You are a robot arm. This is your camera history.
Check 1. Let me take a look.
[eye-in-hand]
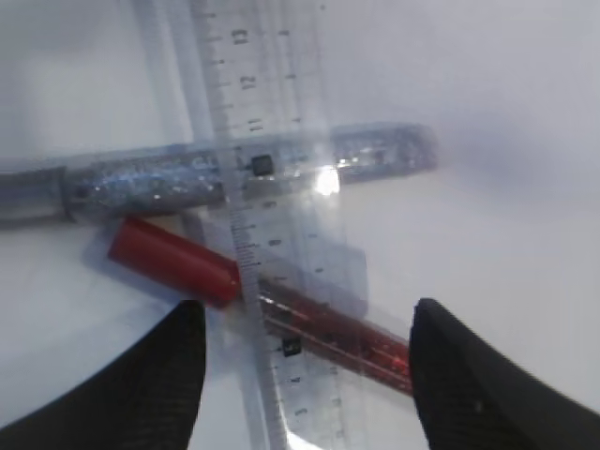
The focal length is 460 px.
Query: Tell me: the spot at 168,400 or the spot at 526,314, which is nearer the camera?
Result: The spot at 168,400.
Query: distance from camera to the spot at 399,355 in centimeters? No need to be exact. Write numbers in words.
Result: Fourteen centimetres.
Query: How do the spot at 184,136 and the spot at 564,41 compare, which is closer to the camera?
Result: The spot at 184,136.
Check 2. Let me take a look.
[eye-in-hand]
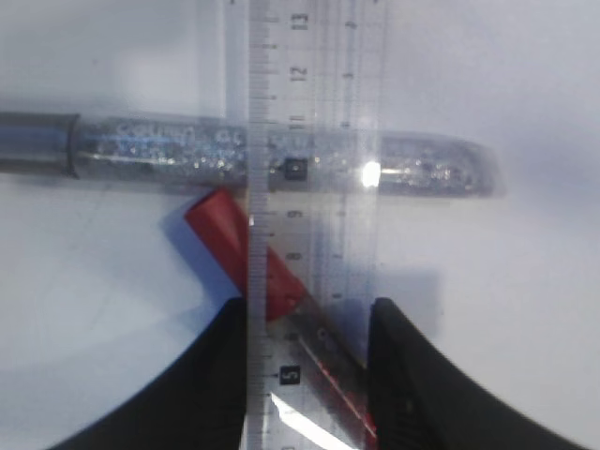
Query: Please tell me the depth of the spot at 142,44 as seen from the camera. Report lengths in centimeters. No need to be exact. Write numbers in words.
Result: Eleven centimetres.
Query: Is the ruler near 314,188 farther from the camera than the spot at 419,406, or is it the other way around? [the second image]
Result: The ruler near 314,188.
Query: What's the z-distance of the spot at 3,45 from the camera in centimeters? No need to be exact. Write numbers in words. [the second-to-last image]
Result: Eleven centimetres.
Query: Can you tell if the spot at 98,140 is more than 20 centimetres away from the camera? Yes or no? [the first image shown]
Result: No.
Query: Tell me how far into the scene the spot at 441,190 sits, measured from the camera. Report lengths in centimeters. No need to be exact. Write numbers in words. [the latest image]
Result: Twelve centimetres.
